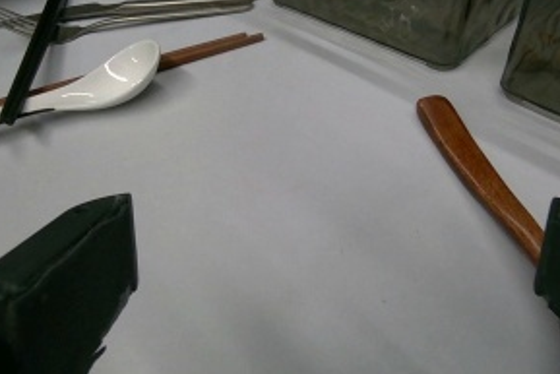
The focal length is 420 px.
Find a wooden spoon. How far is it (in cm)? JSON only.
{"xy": [475, 171], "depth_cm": 17.3}
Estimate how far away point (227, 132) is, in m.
0.218
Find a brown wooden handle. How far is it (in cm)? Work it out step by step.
Location: (444, 126)
Opposite edges: (470, 188), (495, 170)
Size in the image = sqrt((495 - 470)**2 + (188 - 170)**2) = 31 px
Real size ~ 1.3 cm
Distance from the camera = focal length * real size / size in the image = 420 * 1.3 / 31 = 17.6 cm
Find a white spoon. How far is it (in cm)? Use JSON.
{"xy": [111, 84], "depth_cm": 24.2}
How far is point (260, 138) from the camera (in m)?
0.212
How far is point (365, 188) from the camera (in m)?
0.182
